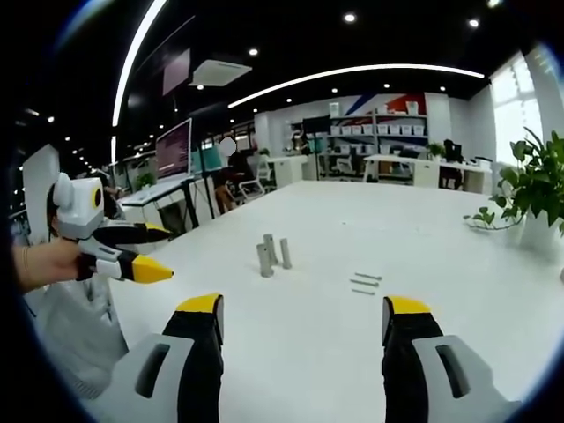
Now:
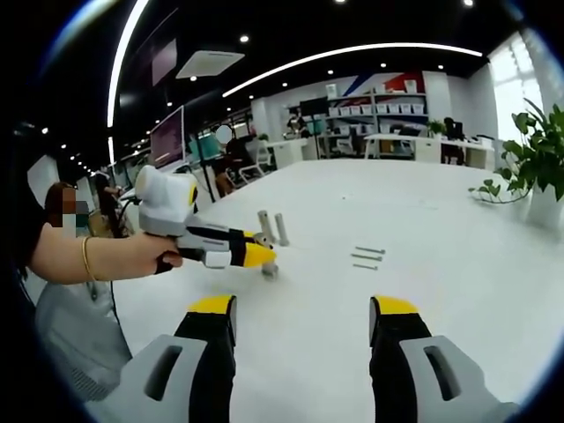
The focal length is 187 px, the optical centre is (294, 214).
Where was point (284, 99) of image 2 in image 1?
[287, 114]
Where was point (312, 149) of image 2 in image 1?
[312, 166]
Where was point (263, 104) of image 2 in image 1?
[266, 118]
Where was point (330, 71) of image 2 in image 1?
[334, 90]
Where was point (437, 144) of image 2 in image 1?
[436, 166]
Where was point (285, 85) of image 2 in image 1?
[289, 100]
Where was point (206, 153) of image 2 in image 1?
[208, 164]
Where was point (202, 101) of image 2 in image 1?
[208, 112]
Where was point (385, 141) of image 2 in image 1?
[384, 162]
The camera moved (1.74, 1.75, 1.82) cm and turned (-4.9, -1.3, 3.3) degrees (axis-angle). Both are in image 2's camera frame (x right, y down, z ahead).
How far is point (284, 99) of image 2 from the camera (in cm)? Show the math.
Same point in image 1: (287, 114)
Lens distortion: too large to triangulate
Estimated depth ~ 530.1 cm
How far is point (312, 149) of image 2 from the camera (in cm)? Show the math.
Same point in image 1: (312, 166)
Lens distortion: small
Corrected for the turn = (312, 166) rotated by (4.9, 1.3, -3.3) degrees = (313, 147)
Disparity in y = 147 - 149 = -2 px, too small to triangulate
Estimated depth ~ 400.2 cm
